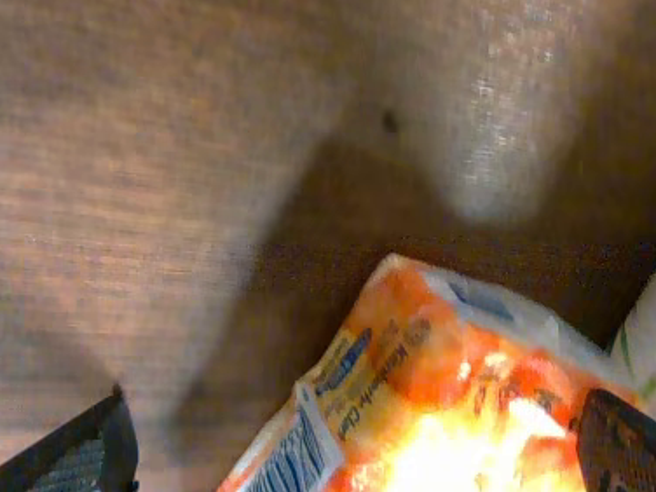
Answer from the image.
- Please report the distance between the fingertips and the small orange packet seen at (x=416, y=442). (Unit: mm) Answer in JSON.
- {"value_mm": 18}
